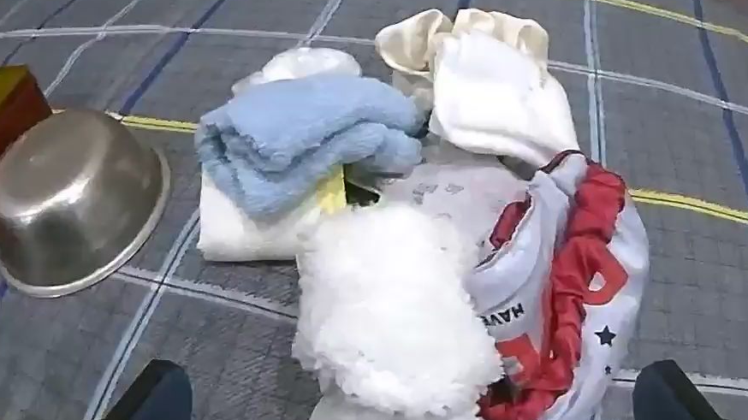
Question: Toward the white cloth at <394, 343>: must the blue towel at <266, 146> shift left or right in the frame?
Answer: right

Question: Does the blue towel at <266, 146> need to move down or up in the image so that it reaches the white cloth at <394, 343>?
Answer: down

